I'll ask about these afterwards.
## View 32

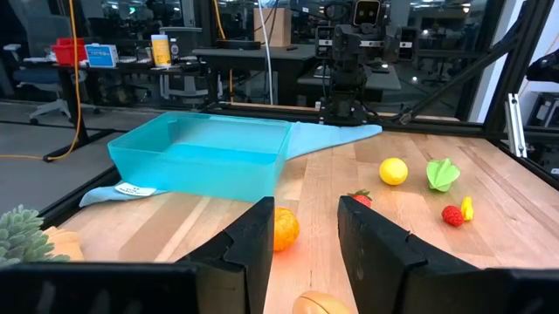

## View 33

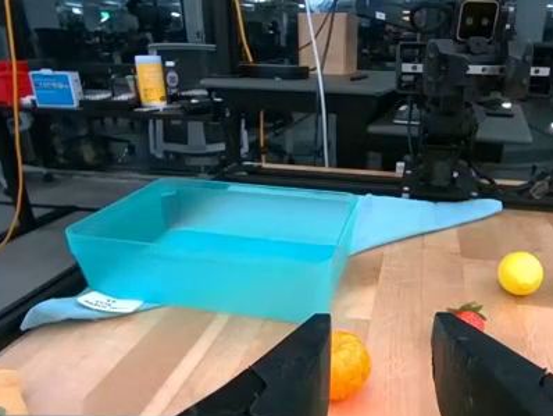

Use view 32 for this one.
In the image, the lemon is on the right.
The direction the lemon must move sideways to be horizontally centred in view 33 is left.
